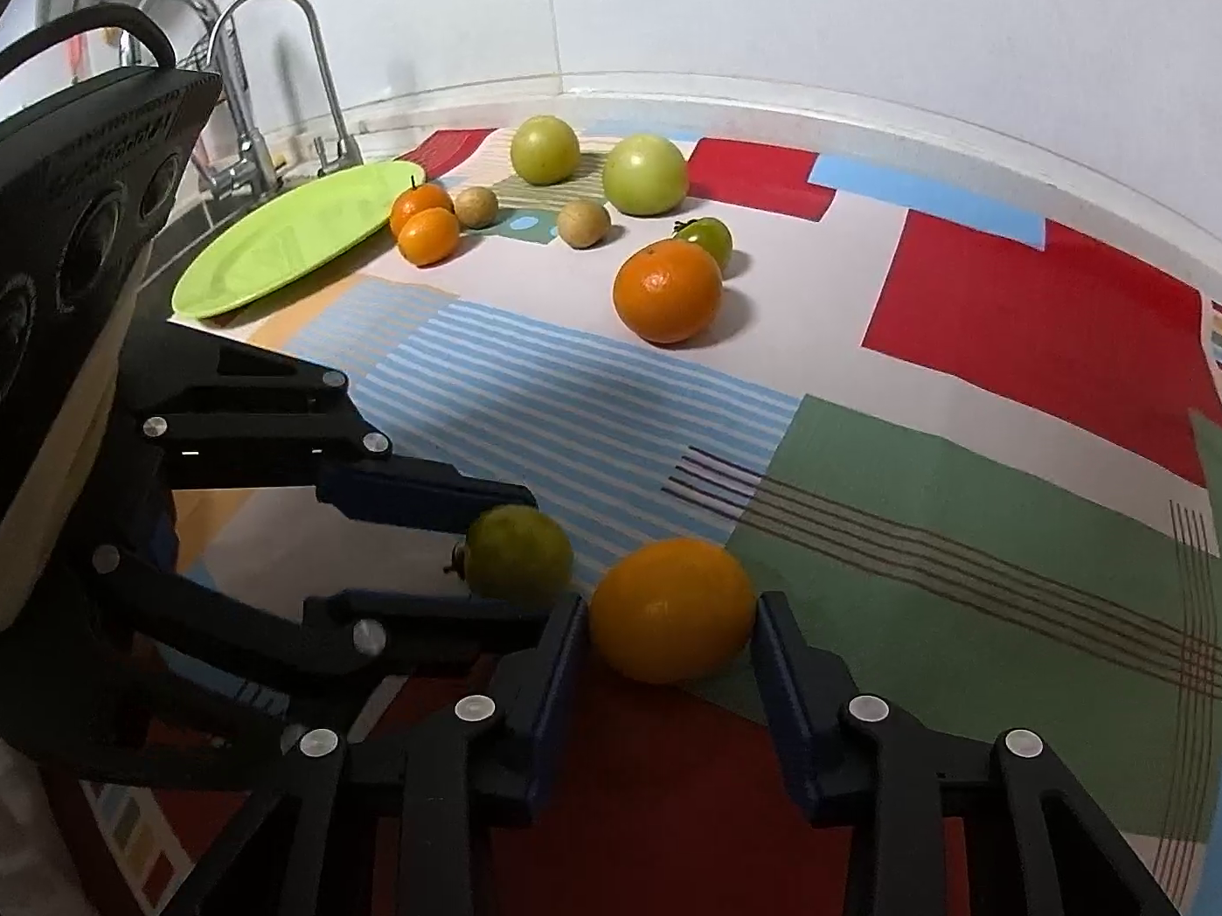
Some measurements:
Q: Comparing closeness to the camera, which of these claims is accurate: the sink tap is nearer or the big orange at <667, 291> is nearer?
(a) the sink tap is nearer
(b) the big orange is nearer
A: b
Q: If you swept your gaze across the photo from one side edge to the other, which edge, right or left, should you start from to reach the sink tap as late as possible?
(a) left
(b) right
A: b
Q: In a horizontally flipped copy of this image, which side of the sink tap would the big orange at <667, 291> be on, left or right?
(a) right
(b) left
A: b
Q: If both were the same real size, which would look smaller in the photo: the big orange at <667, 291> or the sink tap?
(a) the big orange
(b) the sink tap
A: b
